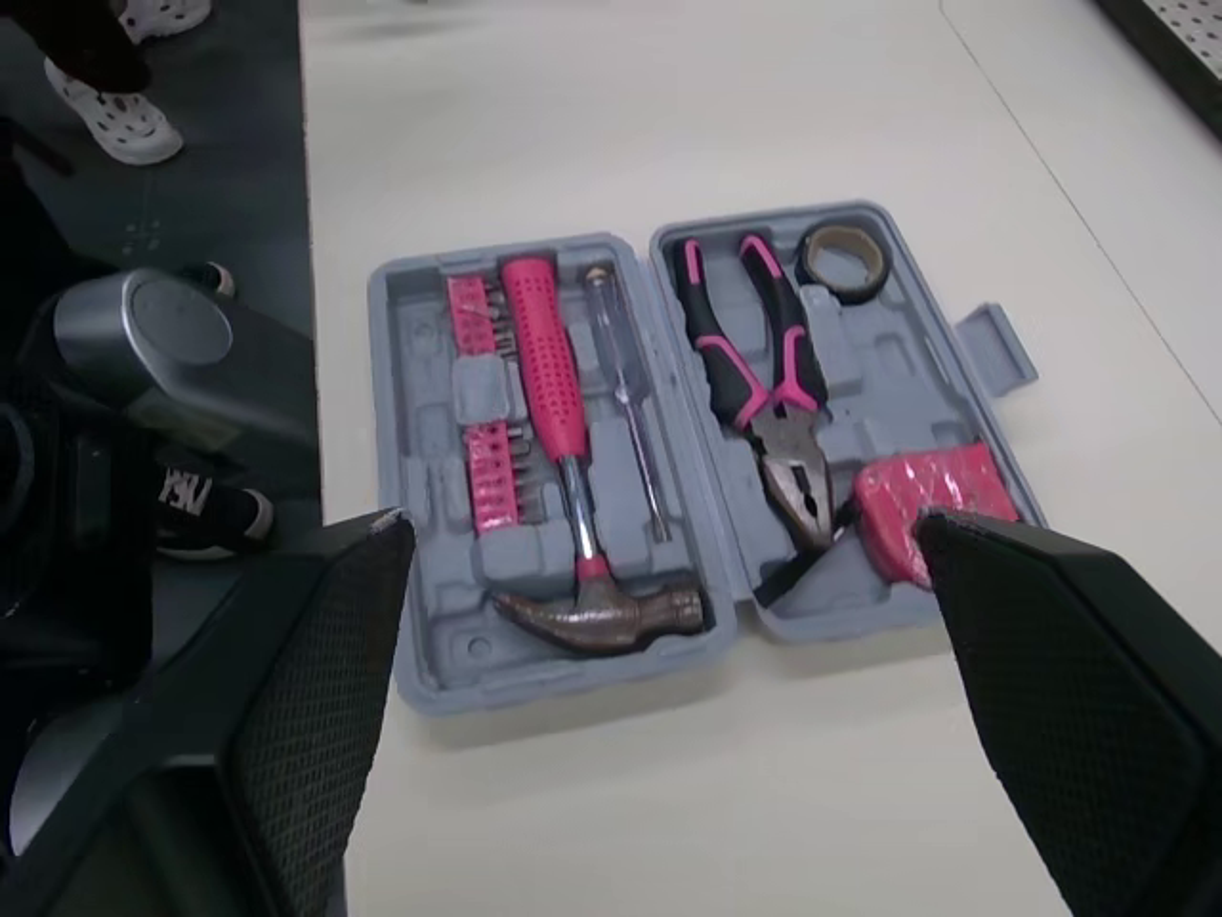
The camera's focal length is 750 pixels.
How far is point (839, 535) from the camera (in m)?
0.289
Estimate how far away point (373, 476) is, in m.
0.304
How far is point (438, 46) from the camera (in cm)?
42.6
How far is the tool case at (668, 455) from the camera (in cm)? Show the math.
True span ≈ 24.9 cm
Endpoints: (380, 492), (991, 414)
Span in pixels = √((991 − 380)² + (492 − 414)²) = 616 px
Depth = focal length × true span ÷ span in pixels = 750 × 24.9 ÷ 616 = 30.3 cm
